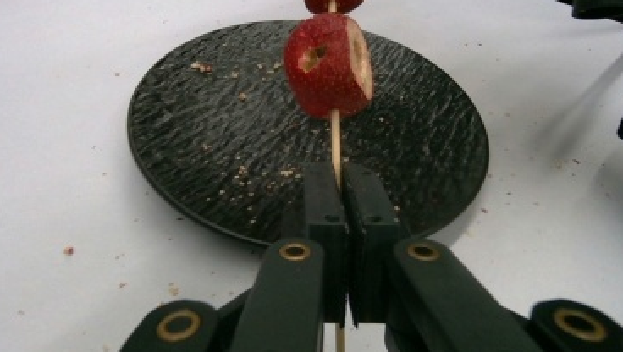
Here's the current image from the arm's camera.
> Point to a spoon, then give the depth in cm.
I can't see the spoon here.
